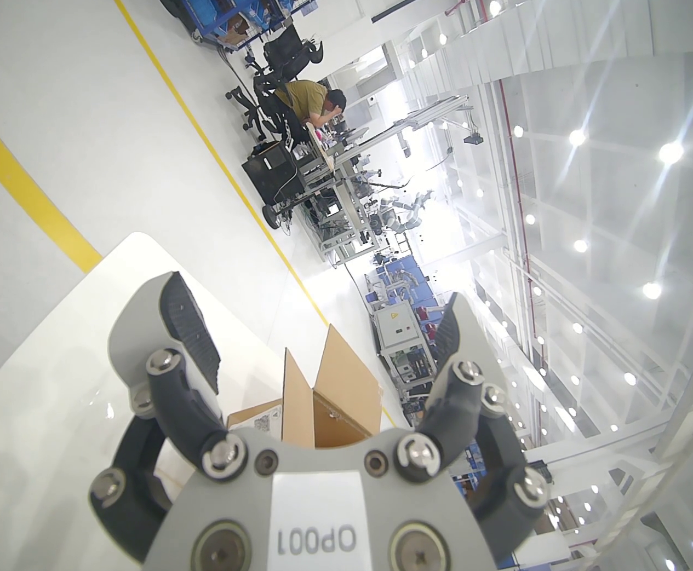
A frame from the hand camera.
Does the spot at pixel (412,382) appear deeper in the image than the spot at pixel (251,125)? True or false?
True.

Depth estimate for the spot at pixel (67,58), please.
0.93 m.

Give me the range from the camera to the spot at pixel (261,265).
2.08 m.

